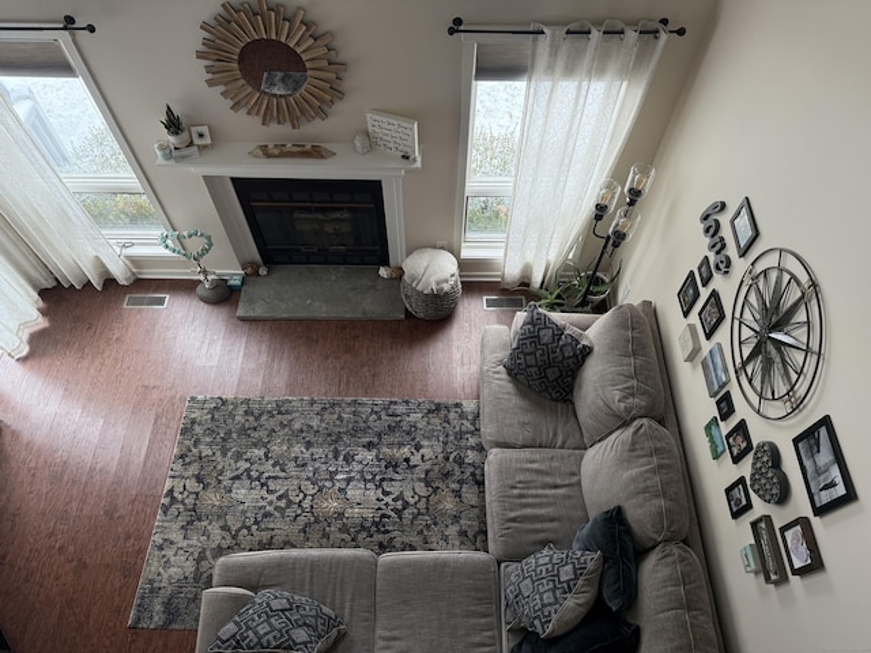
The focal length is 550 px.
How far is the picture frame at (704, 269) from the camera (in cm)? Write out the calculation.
Edge pixels: (701, 259), (708, 285)
Real size: about 12.2 cm
Size in pixels = sqrt((708 - 701)^2 + (285 - 259)^2) = 27 px
Depth = focal length * real size / size in pixels = 550 * 12.2 / 27 = 248.5 cm
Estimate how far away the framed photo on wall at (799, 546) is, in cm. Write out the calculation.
Edge pixels: (793, 519), (809, 573)
Real size: about 18.8 cm
Size in pixels = sqrt((809 - 793)^2 + (573 - 519)^2) = 56 px
Depth = focal length * real size / size in pixels = 550 * 18.8 / 56 = 184.6 cm
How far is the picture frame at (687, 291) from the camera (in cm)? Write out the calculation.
Edge pixels: (692, 270), (685, 318)
Real size: about 23.5 cm
Size in pixels = sqrt((692 - 685)^2 + (318 - 270)^2) = 49 px
Depth = focal length * real size / size in pixels = 550 * 23.5 / 49 = 263.8 cm
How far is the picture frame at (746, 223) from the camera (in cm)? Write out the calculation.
Edge pixels: (747, 196), (740, 257)
Real size: about 24.8 cm
Size in pixels = sqrt((747 - 740)^2 + (257 - 196)^2) = 61 px
Depth = focal length * real size / size in pixels = 550 * 24.8 / 61 = 223.6 cm
